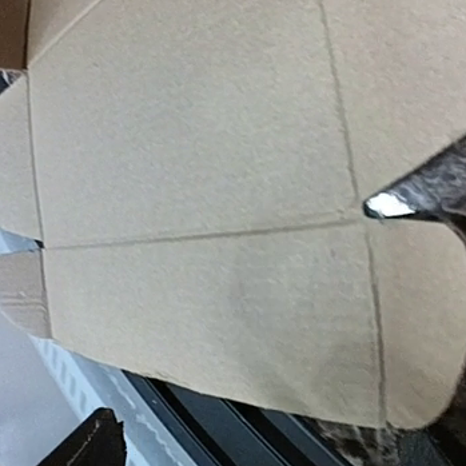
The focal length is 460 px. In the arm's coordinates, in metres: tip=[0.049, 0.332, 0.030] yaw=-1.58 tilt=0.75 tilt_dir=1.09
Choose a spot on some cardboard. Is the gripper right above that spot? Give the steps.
Cardboard: pixel (243, 55)
Where the gripper would land: (313, 400)
Error right in the picture ≈ -0.024 m
Error up in the picture ≈ 0.087 m
Picture right, in the arm's axes = (cos(yaw), sin(yaw)) = (cos(-1.58), sin(-1.58)) = (-0.009, -1.000)
Picture up, in the arm's axes = (-sin(yaw), cos(yaw)) = (1.000, -0.009)
Move = error right × picture right + error up × picture up = -0.024 × (-0.009, -1.000) + 0.087 × (1.000, -0.009) = (0.087, 0.023) m
New position = tip + move = (0.049, 0.332) + (0.087, 0.023) = (0.136, 0.355) m
Distance to move = √(0.087² + 0.023²) = 0.090 m
Lined up (within 0.02 m)? 0.090 ≥ 0.02, so no
